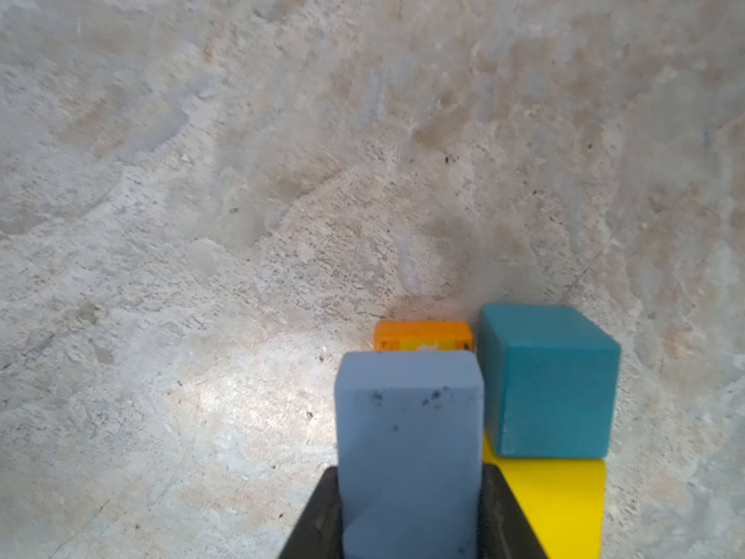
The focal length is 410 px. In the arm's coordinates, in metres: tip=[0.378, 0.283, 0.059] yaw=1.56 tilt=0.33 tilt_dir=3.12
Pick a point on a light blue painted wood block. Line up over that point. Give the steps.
Light blue painted wood block: at (410, 411)
Going straight down, the gripper lands at: (406, 492)
Offset right in the picture ≈ 0.001 m
Offset up in the picture ≈ 0.024 m
Picture right, in the arm's axes = (cos(yaw), sin(yaw)) = (cos(1.56), sin(1.56)) = (0.011, 1.000)
Picture up, in the arm's axes = (-sin(yaw), cos(yaw)) = (-1.000, 0.011)
Move = offset right × picture right + offset up × picture up = 0.001 × (0.011, 1.000) + 0.024 × (-1.000, 0.011) = (-0.024, 0.001) m
New position = tip + move = (0.378, 0.283) + (-0.024, 0.001) = (0.354, 0.284) m
Length of the move = √((-0.024)² + 0.001²) = 0.024 m
Lined up before the move (within 0.02 m)? 0.024 ≥ 0.02, so no
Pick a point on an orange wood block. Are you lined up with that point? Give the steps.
Orange wood block: at (425, 334)
Going straight down, the gripper lands at: (406, 492)
Offset right in the picture ≈ 0.006 m
Offset up in the picture ≈ 0.026 m
Picture right, in the arm's axes = (cos(yaw), sin(yaw)) = (cos(1.56), sin(1.56)) = (0.011, 1.000)
Picture up, in the arm's axes = (-sin(yaw), cos(yaw)) = (-1.000, 0.011)
Move = offset right × picture right + offset up × picture up = 0.006 × (0.011, 1.000) + 0.026 × (-1.000, 0.011) = (-0.026, 0.006) m
New position = tip + move = (0.378, 0.283) + (-0.026, 0.006) = (0.352, 0.289) m
Length of the move = √((-0.026)² + 0.006²) = 0.027 m
Lined up (within 0.02 m)? 0.027 ≥ 0.02, so no
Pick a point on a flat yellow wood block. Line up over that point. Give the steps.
Flat yellow wood block: at (557, 516)
Going straight down, the gripper lands at: (406, 492)
Offset right in the picture ≈ 0.040 m
Offset up in the picture ≈ -0.016 m
Picture right, in the arm's axes = (cos(yaw), sin(yaw)) = (cos(1.56), sin(1.56)) = (0.011, 1.000)
Picture up, in the arm's axes = (-sin(yaw), cos(yaw)) = (-1.000, 0.011)
Move = offset right × picture right + offset up × picture up = 0.040 × (0.011, 1.000) + (-0.016) × (-1.000, 0.011) = (0.016, 0.040) m
New position = tip + move = (0.378, 0.283) + (0.016, 0.040) = (0.394, 0.323) m
Length of the move = √(0.016² + 0.040²) = 0.043 m
Lined up before the move (within 0.02 m)? 0.043 ≥ 0.02, so no
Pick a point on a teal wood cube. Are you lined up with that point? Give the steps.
Teal wood cube: at (545, 380)
Going straight down, the gripper lands at: (406, 492)
Offset right in the picture ≈ 0.035 m
Offset up in the picture ≈ 0.020 m
Picture right, in the arm's axes = (cos(yaw), sin(yaw)) = (cos(1.56), sin(1.56)) = (0.011, 1.000)
Picture up, in the arm's axes = (-sin(yaw), cos(yaw)) = (-1.000, 0.011)
Move = offset right × picture right + offset up × picture up = 0.035 × (0.011, 1.000) + 0.020 × (-1.000, 0.011) = (-0.020, 0.035) m
New position = tip + move = (0.378, 0.283) + (-0.020, 0.035) = (0.358, 0.318) m
Length of the move = √((-0.020)² + 0.035²) = 0.040 m
Lined up (within 0.02 m)? 0.040 ≥ 0.02, so no
